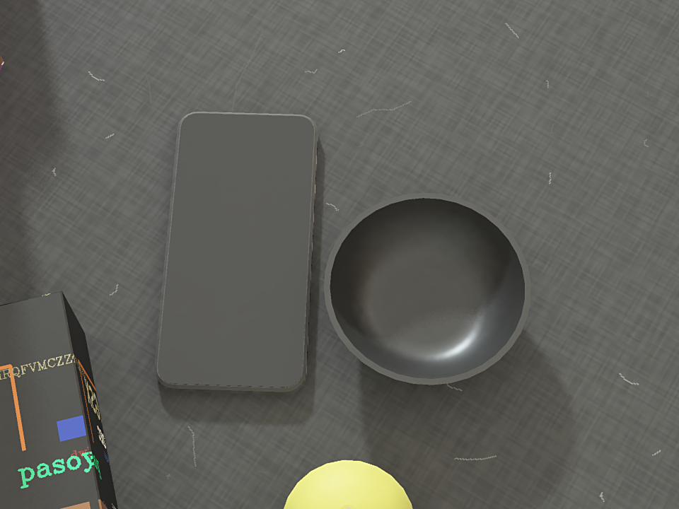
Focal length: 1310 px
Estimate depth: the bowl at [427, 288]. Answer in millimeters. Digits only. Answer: 668
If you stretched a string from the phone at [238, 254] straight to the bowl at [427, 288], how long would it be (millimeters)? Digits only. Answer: 98
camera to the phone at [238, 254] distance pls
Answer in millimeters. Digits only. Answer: 671
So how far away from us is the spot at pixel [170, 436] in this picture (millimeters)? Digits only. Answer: 642
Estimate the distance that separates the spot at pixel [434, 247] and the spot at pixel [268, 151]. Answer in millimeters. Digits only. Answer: 103
